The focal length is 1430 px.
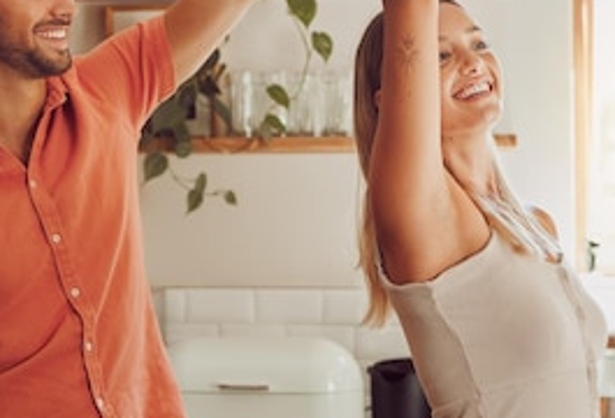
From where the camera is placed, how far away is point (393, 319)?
3.30 m

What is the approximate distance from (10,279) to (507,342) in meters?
0.70

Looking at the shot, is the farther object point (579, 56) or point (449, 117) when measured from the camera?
point (579, 56)

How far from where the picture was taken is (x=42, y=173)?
6.50ft

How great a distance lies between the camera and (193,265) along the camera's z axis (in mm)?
3326

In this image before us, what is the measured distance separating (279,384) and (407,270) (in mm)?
1255

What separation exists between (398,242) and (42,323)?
57 cm

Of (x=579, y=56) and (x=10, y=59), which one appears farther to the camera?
(x=579, y=56)

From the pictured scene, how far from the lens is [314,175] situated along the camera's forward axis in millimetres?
3295

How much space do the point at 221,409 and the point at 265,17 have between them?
3.05 ft

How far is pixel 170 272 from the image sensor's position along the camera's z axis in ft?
10.9

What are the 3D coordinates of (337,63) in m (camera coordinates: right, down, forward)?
(0.07, -0.33, 3.25)

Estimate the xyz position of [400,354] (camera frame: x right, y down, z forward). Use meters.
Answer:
(0.21, 0.33, 3.25)

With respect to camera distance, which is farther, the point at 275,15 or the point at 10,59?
the point at 275,15

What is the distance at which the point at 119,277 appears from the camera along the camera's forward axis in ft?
6.64

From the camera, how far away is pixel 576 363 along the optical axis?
168 centimetres

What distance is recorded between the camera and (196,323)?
3304 millimetres

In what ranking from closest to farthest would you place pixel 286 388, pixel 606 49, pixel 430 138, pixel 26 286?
pixel 430 138
pixel 26 286
pixel 286 388
pixel 606 49

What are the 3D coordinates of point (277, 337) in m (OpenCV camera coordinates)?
(-0.06, 0.27, 3.05)

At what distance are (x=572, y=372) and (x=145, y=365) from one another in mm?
665

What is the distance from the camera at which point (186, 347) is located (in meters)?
2.96

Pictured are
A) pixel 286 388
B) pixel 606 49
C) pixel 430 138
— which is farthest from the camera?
pixel 606 49

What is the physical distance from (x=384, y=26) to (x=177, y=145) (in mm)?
1543
